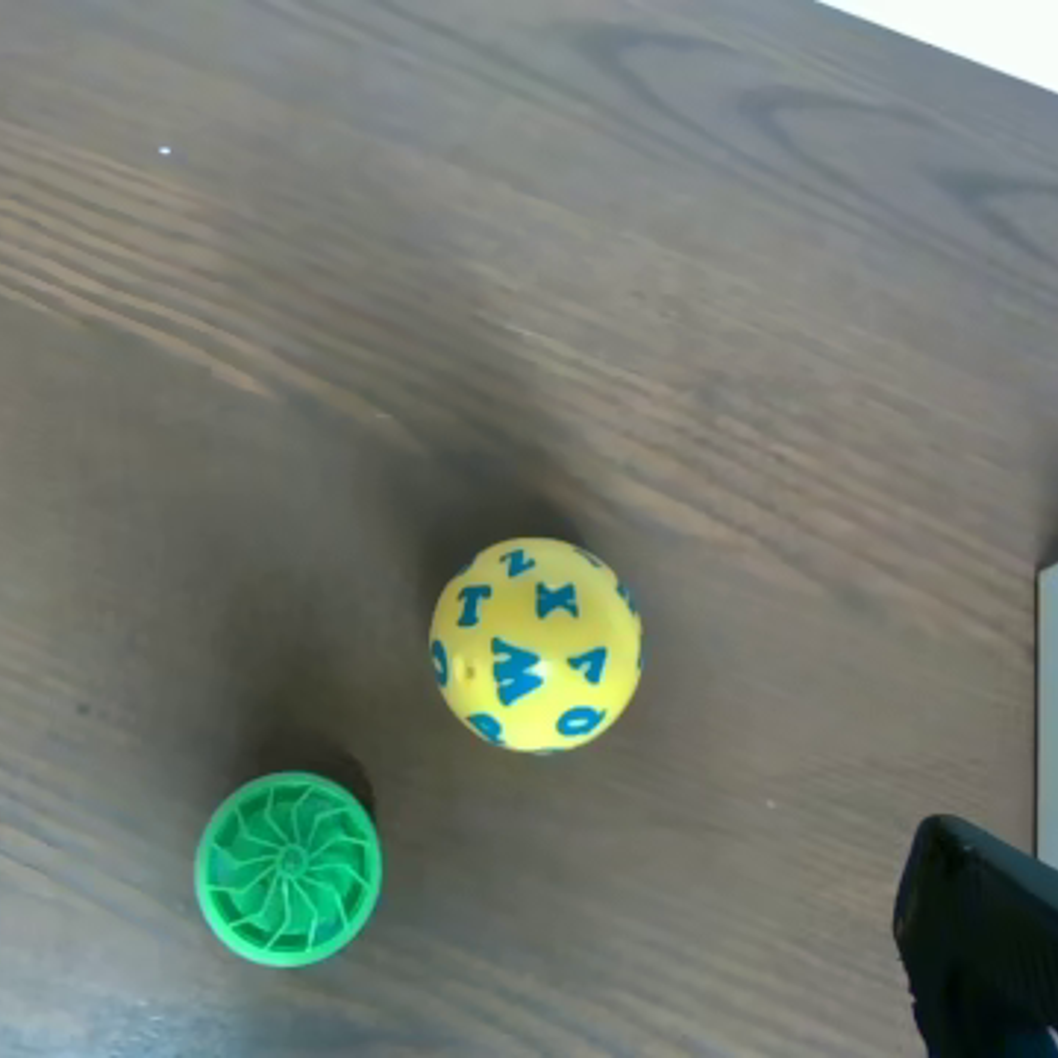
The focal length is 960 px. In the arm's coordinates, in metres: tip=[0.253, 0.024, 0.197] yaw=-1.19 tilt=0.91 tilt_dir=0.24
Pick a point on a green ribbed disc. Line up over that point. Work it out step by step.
Green ribbed disc: pixel (289, 862)
Where the gripper would land: (299, 938)
Gap right in the image ≈ -0.004 m
Gap up in the image ≈ 0.019 m
Image right, in the arm's axes = (cos(yaw), sin(yaw)) = (cos(-1.19), sin(-1.19)) = (0.372, -0.928)
Image up, in the arm's axes = (-sin(yaw), cos(yaw)) = (0.928, 0.372)
Move = gap right · image right + gap up · image up = -0.004 · (0.372, -0.928) + 0.019 · (0.928, 0.372) = (0.016, 0.011) m
Target = tip + move = (0.253, 0.024) + (0.016, 0.011) = (0.269, 0.035) m
Distance to move = √(0.016² + 0.011²) = 0.019 m
Already lined up (within 0.02 m)? 0.019 < 0.02, so yes
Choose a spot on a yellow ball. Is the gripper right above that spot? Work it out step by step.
Yellow ball: pixel (536, 630)
Where the gripper would land: (299, 938)
Gap right in the image ≈ 0.057 m
Gap up in the image ≈ 0.078 m
Image right, in the arm's axes = (cos(yaw), sin(yaw)) = (cos(-1.19), sin(-1.19)) = (0.372, -0.928)
Image up, in the arm's axes = (-sin(yaw), cos(yaw)) = (0.928, 0.372)
Move = gap right · image right + gap up · image up = 0.057 · (0.372, -0.928) + 0.078 · (0.928, 0.372) = (0.094, -0.024) m
Target = tip + move = (0.253, 0.024) + (0.094, -0.024) = (0.347, 0.000) m
Distance to move = √(0.094² + (-0.024)²) = 0.097 m
Lined up (within 0.02 m)? 0.097 ≥ 0.02, so no
